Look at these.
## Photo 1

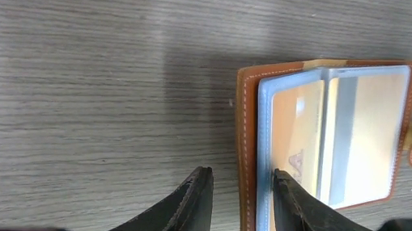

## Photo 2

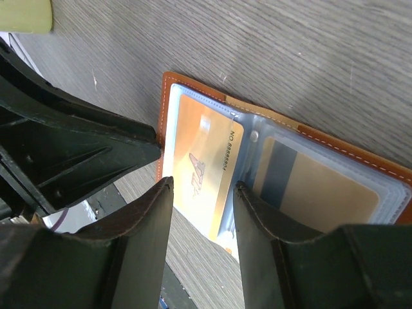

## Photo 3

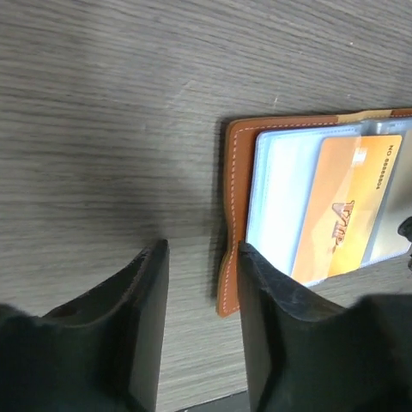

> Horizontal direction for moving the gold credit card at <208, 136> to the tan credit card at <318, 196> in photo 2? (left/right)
Right.
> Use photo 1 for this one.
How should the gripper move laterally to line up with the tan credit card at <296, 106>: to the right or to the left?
Right.
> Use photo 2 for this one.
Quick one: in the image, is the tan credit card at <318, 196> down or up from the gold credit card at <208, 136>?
Down.
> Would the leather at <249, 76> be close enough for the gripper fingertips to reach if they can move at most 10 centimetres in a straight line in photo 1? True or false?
True.
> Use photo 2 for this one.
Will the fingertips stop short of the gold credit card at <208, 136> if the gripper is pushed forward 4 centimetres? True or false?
False.
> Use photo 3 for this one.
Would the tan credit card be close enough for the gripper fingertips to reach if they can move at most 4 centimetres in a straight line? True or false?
False.
